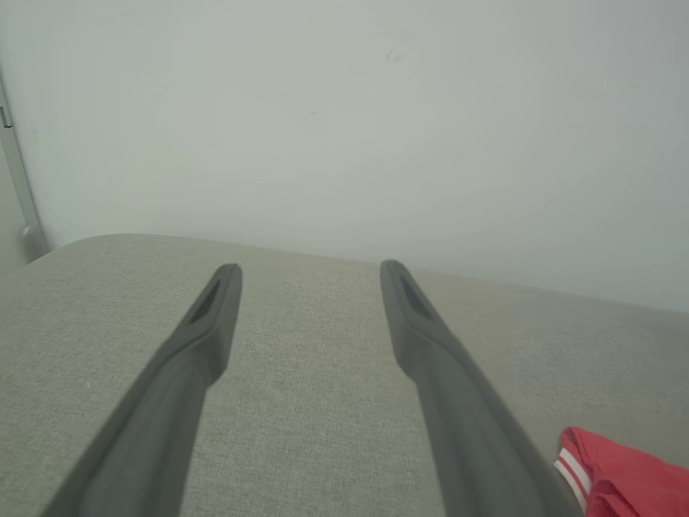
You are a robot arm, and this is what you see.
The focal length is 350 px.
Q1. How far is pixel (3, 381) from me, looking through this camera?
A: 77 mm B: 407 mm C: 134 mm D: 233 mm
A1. D

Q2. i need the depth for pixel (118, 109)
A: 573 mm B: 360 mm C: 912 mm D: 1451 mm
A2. A

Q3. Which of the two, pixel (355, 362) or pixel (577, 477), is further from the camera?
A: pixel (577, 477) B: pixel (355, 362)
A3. B

